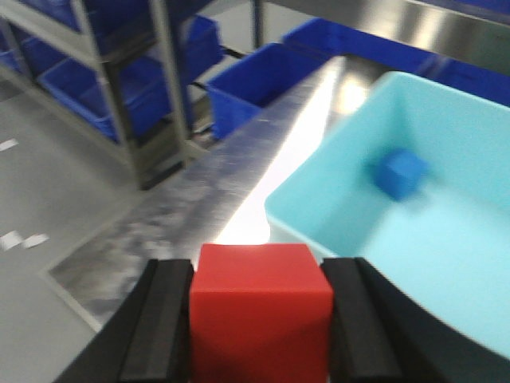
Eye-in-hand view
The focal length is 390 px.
### Give the depth of the cyan tub relative to the camera.
36.0cm

### How far does the tabletop lie from the point of view of this shot?
41.1cm

### What's the grasp width for the small blue block?
5.2cm

### What depth would a depth sensor at the camera report for the small blue block?
39.5cm

